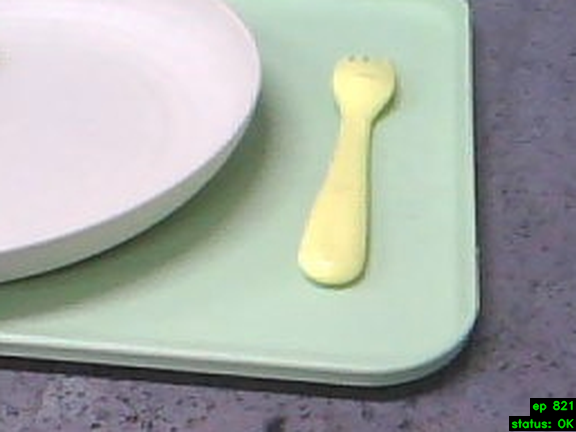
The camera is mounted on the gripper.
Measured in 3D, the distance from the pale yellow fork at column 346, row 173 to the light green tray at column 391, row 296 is 62 millimetres.
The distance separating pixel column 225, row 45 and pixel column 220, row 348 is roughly 156 millimetres.
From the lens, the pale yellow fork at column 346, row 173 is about 399 millimetres away.
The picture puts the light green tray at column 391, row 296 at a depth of 354 millimetres.
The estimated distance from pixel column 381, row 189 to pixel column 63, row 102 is 139 millimetres.
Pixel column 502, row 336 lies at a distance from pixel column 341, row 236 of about 62 millimetres.
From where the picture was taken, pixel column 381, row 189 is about 402 millimetres away.
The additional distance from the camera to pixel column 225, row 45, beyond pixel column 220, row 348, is 111 millimetres.
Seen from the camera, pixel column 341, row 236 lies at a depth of 367 millimetres.
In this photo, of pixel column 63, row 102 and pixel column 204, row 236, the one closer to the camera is pixel column 204, row 236.
